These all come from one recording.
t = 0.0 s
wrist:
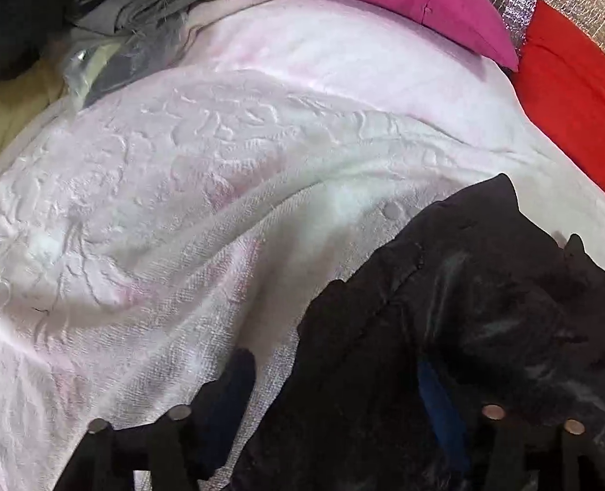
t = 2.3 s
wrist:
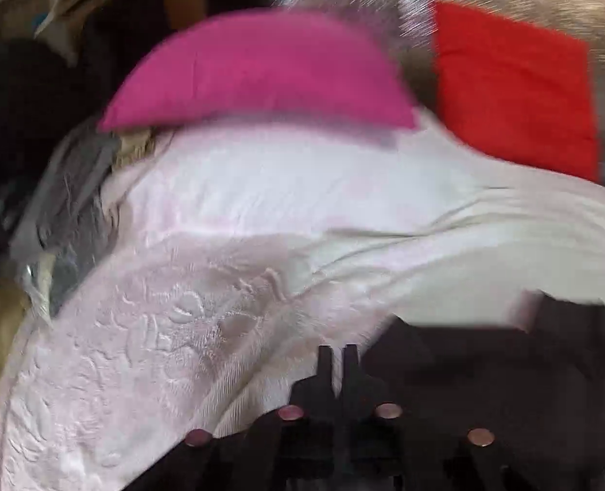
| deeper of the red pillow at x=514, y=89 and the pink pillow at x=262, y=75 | The red pillow |
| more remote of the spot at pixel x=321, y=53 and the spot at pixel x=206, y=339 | The spot at pixel x=321, y=53 |
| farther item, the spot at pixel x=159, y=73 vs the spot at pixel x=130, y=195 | The spot at pixel x=130, y=195 |
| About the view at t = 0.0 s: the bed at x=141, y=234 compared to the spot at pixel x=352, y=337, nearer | The spot at pixel x=352, y=337 |
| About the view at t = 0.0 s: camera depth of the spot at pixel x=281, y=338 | 0.152 m |
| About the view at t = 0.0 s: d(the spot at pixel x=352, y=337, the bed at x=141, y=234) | 0.149 m |
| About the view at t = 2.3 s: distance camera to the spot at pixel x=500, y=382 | 0.142 m |
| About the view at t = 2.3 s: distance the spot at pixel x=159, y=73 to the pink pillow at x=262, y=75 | 0.152 m |
